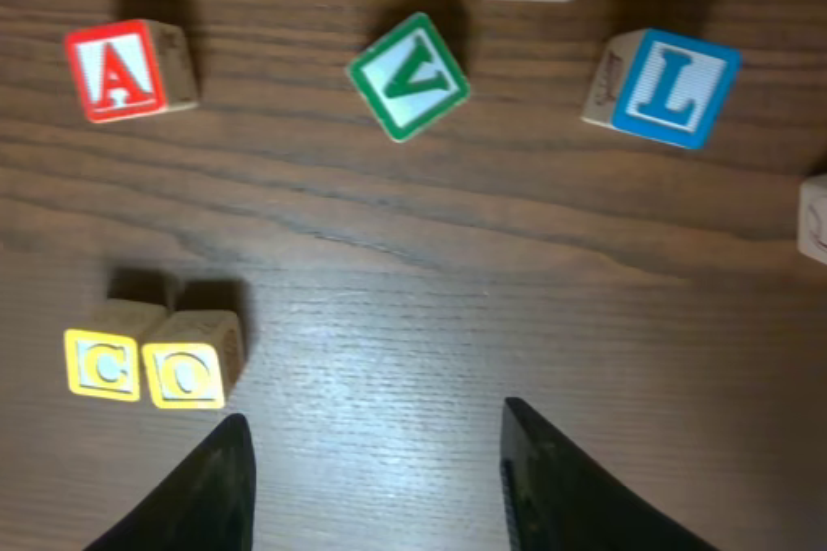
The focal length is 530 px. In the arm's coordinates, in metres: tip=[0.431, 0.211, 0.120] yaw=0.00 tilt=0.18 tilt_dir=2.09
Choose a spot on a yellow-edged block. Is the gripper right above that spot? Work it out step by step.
Yellow-edged block: at (195, 347)
Spot straight below the gripper: (390, 259)
Error right in the image ~ -0.073 m
Error up in the image ~ -0.030 m
Image right, in the arm's axes = (cos(yaw), sin(yaw)) = (cos(0.00), sin(0.00)) = (1.000, 0.000)
Image up, in the arm's axes = (-sin(yaw), cos(yaw)) = (0.000, 1.000)
Move = error right * image right + error up * image up = -0.073 * (1.000, 0.000) + (-0.030) * (0.000, 1.000) = (-0.073, -0.030) m
Goal = tip + move = (0.431, 0.211) + (-0.073, -0.030) = (0.358, 0.181) m
Length of the move = sqrt((-0.073)**2 + (-0.030)**2) = 0.079 m
Lined up (within 0.02 m)? 0.079 >= 0.02, so no
